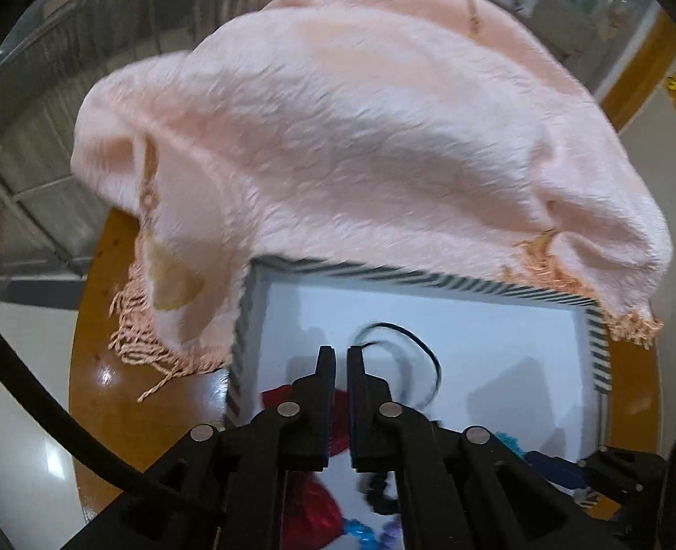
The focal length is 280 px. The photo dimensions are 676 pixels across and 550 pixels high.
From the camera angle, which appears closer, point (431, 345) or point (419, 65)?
point (419, 65)

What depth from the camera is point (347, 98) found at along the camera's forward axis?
0.123 metres

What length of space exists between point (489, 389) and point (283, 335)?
0.158 metres

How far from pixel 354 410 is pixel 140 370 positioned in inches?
6.22

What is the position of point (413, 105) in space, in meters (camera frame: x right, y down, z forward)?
(0.040, -0.093, 0.129)

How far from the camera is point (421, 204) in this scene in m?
0.200

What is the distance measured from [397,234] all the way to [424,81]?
0.120m

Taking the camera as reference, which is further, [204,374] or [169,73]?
[204,374]

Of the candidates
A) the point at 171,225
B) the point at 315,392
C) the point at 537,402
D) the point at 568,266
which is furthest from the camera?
the point at 568,266

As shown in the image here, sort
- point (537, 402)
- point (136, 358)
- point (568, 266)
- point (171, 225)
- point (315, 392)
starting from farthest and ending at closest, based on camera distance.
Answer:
point (568, 266) > point (537, 402) > point (136, 358) > point (171, 225) > point (315, 392)

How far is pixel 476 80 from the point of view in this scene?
0.177 m

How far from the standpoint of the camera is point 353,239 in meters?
0.210

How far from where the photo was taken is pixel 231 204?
0.161 metres

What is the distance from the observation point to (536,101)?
20.3 cm

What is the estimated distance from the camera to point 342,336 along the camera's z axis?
17.6cm

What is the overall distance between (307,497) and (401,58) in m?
0.260

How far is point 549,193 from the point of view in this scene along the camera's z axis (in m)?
0.204

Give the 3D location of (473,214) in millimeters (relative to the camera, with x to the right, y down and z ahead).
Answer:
(112, -51, 208)

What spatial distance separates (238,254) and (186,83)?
11.1cm

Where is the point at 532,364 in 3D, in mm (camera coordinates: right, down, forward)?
(170, 77, 192)

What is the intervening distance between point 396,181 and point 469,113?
0.069 m

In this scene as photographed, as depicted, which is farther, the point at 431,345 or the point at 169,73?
the point at 431,345

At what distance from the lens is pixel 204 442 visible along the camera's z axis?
60 mm
